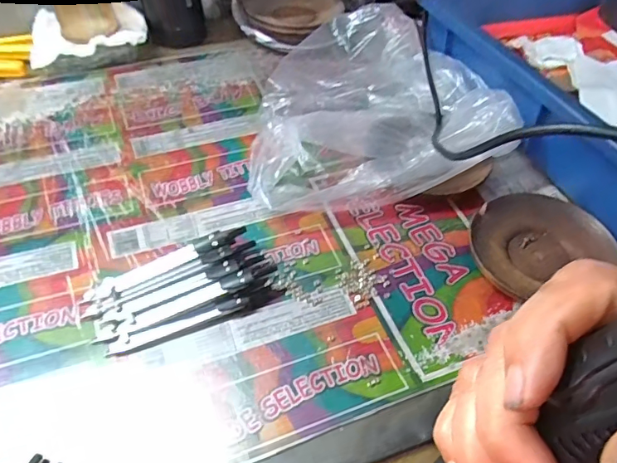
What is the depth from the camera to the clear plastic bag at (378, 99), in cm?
45.9
